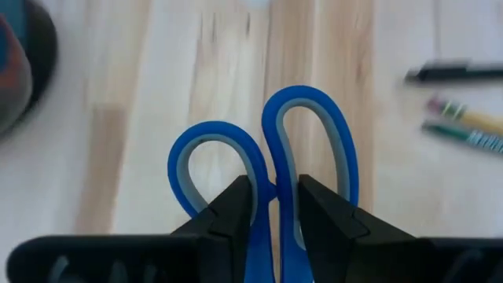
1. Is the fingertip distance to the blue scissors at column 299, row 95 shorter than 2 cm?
no
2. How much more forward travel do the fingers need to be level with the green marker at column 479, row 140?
Approx. 0.058 m.
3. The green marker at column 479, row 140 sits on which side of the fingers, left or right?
Confirmed: right.
